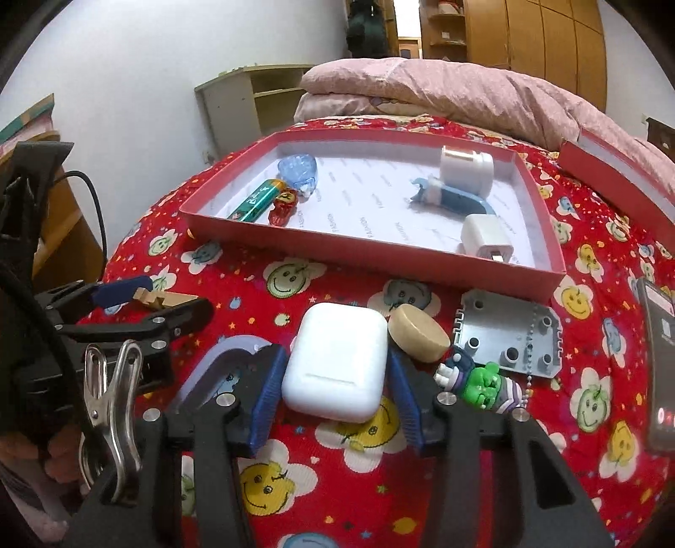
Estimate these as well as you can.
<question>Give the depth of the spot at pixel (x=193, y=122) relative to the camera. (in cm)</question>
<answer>108.9 cm</answer>
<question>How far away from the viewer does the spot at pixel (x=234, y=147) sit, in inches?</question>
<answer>50.0 in</answer>
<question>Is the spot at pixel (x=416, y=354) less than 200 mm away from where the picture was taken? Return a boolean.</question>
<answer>true</answer>
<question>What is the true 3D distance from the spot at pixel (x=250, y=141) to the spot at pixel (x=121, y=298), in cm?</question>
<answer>135.4 cm</answer>
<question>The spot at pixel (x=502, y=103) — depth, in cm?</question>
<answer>46.3 cm</answer>
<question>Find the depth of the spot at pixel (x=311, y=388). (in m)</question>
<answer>0.097 m</answer>
